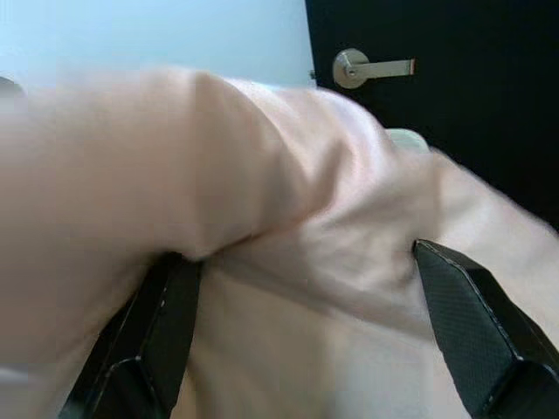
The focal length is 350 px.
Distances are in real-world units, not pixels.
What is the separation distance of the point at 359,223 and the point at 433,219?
3.1 cm

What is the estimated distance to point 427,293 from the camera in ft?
0.339

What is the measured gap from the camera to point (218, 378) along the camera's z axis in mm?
98

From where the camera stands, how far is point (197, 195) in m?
0.078

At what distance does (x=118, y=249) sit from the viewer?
7.2cm

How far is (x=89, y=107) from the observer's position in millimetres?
67

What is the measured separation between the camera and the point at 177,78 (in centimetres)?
7.7

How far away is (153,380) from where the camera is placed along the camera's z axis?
0.070m

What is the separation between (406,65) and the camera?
1.931 feet

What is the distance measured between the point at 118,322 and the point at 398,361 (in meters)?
0.080

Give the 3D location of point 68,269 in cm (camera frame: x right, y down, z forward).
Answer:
(-4.1, 1.2, 6.9)

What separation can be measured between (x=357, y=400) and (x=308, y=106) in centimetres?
9.4

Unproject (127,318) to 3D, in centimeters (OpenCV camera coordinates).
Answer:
(-3.2, 2.3, 7.3)

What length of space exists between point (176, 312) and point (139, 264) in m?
0.014

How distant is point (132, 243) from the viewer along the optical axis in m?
0.073

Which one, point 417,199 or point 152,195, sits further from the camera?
point 417,199

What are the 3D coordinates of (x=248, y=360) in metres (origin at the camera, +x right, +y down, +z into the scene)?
(-0.009, 0.045, 0.101)

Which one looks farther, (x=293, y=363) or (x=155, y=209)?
(x=293, y=363)

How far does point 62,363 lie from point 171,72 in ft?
0.224

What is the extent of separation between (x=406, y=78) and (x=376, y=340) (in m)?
0.586

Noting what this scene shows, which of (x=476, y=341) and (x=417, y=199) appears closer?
(x=476, y=341)
